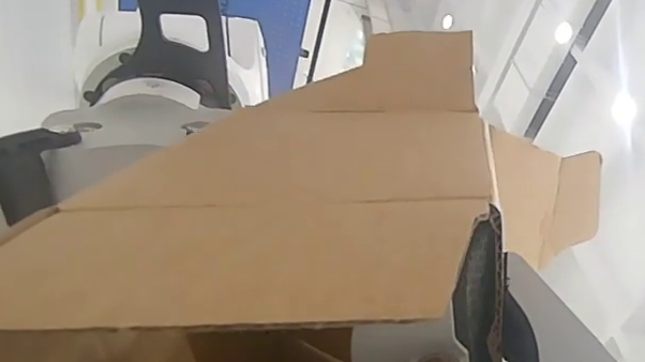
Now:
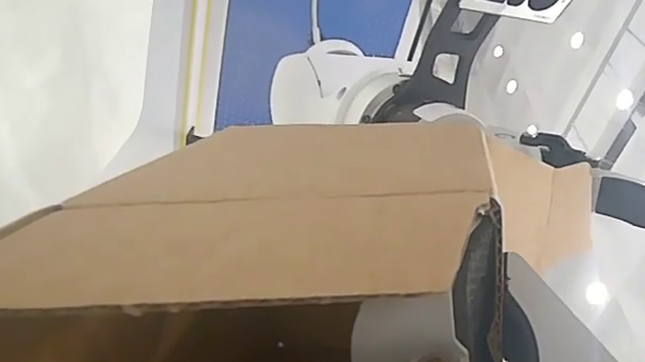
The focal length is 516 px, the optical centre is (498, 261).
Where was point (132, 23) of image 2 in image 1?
out of view
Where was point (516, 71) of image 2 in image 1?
[451, 5]
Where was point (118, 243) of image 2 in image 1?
moved
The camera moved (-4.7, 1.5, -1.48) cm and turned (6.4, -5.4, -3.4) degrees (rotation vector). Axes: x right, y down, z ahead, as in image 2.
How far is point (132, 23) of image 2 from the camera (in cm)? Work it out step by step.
Match in image 1: out of view, so can't triangulate
Depth by eye: about 48.9 cm
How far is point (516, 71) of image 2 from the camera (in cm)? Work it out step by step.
Match in image 1: (451, 5)
Lens distortion: small
Without the rotation = (451, 5) rotated by (-6.4, 5.4, 3.4) degrees = (514, 73)
Shift in x = 514 - 516 = -2 px, too small to triangulate
Depth by eye: about 732.6 cm
